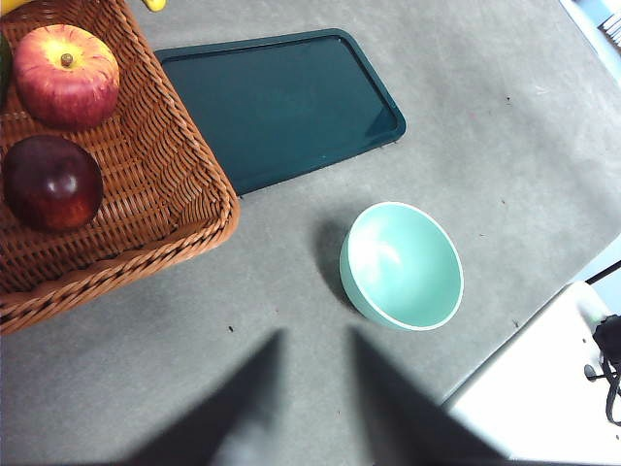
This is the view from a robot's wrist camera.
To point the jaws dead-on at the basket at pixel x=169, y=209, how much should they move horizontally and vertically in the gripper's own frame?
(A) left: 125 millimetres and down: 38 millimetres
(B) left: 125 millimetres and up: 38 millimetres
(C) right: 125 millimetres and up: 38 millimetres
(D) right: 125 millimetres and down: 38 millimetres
(A) left: 125 millimetres and down: 38 millimetres
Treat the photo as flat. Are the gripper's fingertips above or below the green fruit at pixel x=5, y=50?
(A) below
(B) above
(A) below
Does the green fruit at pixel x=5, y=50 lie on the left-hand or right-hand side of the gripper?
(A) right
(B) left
(B) left
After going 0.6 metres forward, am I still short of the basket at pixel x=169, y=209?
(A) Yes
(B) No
(B) No
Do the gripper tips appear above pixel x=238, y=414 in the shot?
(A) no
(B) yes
(B) yes
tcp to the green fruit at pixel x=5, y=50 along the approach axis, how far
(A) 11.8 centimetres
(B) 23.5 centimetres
(B) 23.5 centimetres
